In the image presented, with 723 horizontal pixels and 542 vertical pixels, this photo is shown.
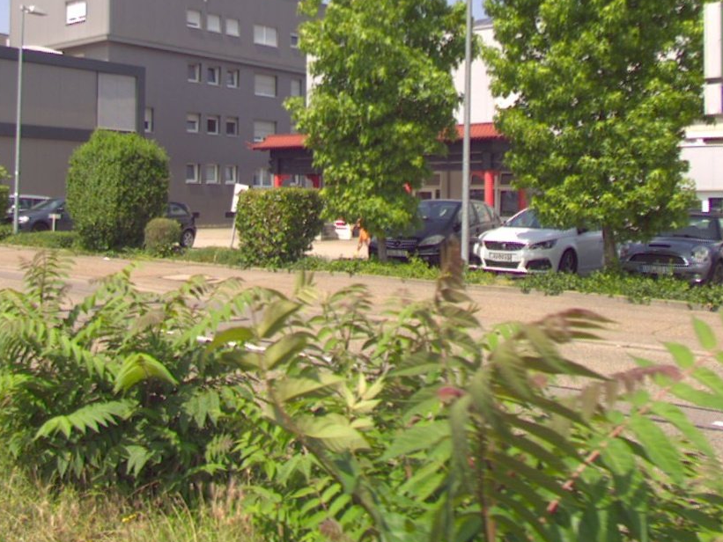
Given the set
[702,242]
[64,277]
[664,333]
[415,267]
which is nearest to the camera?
[664,333]

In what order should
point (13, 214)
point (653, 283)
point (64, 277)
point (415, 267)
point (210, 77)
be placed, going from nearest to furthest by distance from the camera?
point (653, 283) → point (415, 267) → point (64, 277) → point (13, 214) → point (210, 77)

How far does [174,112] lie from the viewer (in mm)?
46808

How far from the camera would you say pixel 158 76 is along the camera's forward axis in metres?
45.7

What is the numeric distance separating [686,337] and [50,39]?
43.1m

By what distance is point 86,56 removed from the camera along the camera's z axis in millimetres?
44027

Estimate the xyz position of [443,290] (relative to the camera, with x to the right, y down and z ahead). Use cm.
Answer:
(138, 32, 1547)

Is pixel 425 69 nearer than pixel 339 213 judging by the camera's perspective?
Yes

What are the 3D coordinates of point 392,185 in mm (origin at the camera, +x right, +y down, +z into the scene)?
(574, -1603, 16860)

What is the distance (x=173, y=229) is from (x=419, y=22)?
308 inches

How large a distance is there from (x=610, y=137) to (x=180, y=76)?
3699 centimetres

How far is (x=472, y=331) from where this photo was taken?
38.6 ft

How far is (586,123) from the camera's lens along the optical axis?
1366 centimetres

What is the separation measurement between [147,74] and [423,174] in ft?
106

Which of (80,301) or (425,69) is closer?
(80,301)

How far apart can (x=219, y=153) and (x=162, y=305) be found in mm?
37311

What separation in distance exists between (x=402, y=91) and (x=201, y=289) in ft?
16.4

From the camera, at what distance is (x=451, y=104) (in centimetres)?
1673

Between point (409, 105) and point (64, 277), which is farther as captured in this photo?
point (64, 277)

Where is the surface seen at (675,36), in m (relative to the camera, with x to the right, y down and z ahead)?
(4.75, -3.48, 13.49)

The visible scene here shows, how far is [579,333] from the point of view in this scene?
11.5 metres

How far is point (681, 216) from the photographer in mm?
13550

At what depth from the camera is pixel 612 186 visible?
543 inches
